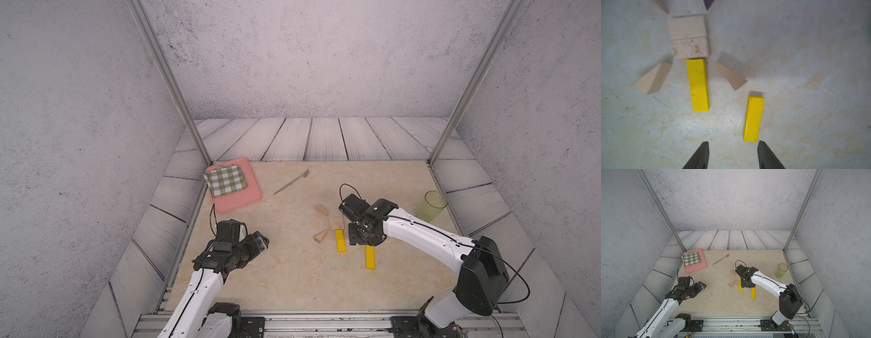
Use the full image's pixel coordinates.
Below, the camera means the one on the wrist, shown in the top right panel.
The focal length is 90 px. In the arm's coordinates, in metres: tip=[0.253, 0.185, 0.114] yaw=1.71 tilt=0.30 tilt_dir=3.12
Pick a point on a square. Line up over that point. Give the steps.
Square: pixel (688, 38)
Spot straight below the gripper: (732, 104)
Gap right in the image ~ -0.074 m
Gap up in the image ~ 0.112 m
Image right, in the arm's axes = (cos(yaw), sin(yaw)) = (cos(1.71), sin(1.71)) = (-0.139, 0.990)
Image up, in the arm's axes = (-sin(yaw), cos(yaw)) = (-0.990, -0.139)
Move = gap right * image right + gap up * image up = -0.074 * (-0.139, 0.990) + 0.112 * (-0.990, -0.139) = (-0.101, -0.089) m
New position = tip + move = (0.253, 0.185) + (-0.101, -0.089) = (0.152, 0.096) m
Distance to move = sqrt((-0.101)**2 + (-0.089)**2) = 0.135 m
Lined up before moving (within 0.02 m)? 0.135 >= 0.02, so no
